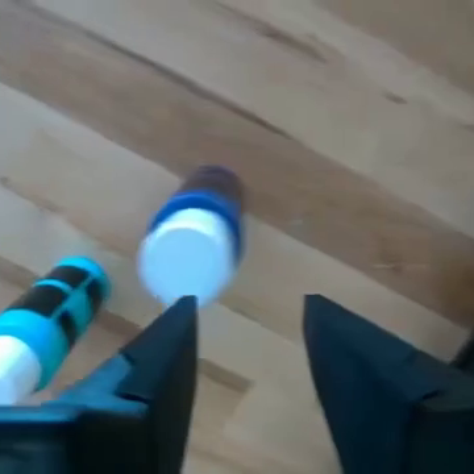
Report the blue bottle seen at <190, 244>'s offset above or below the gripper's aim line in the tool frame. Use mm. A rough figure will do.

11 millimeters up

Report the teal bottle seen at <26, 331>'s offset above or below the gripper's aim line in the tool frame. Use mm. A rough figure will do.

36 millimeters down

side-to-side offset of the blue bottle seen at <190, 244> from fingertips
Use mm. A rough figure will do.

19 millimeters to the left

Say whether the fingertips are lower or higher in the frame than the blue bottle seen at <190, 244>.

lower

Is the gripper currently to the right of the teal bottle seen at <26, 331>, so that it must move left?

yep

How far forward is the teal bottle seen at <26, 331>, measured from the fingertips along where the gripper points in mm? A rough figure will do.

45 millimeters

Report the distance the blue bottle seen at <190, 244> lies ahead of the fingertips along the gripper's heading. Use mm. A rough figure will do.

18 millimeters

